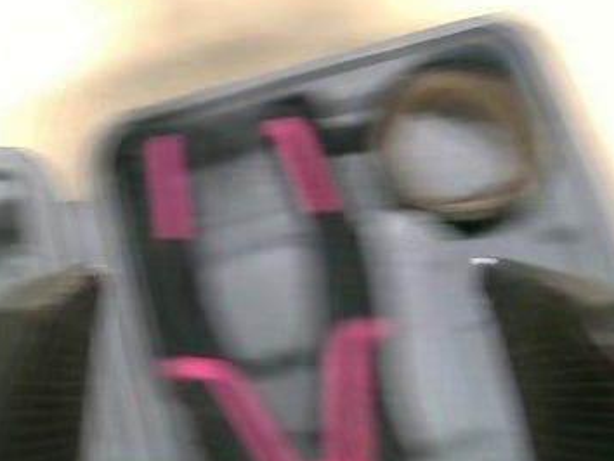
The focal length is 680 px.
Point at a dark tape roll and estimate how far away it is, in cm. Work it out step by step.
Pixel: (488, 96)
Opposite edges: (373, 145), (538, 145)
Apparent span = 538 - 373 = 165 px
Physical span: about 4.2 cm
Depth = focal length * physical span / apparent span = 680 * 4.2 / 165 = 17.3 cm
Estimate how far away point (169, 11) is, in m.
0.205
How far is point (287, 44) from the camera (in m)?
0.198
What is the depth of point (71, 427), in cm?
8.5
